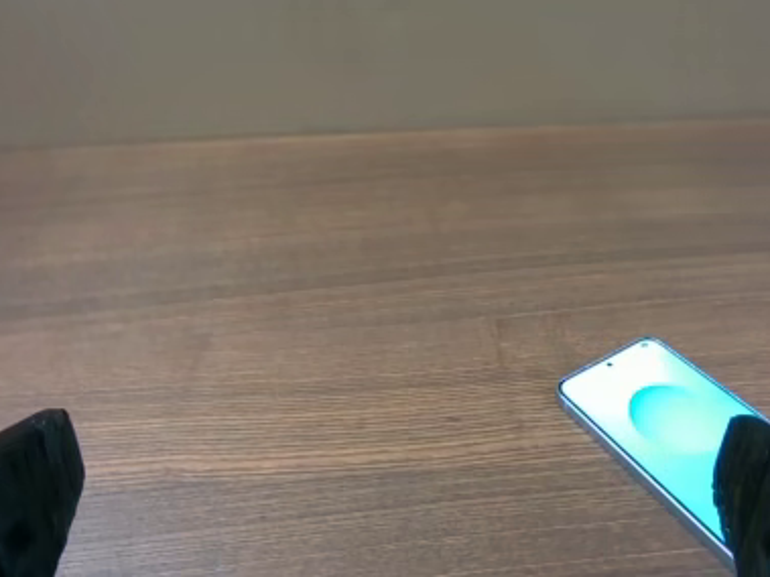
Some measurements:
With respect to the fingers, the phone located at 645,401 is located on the right.
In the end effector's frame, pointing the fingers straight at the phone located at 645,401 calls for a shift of 4.4 in right and 5.8 in down.
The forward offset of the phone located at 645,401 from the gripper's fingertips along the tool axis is 6.8 in.
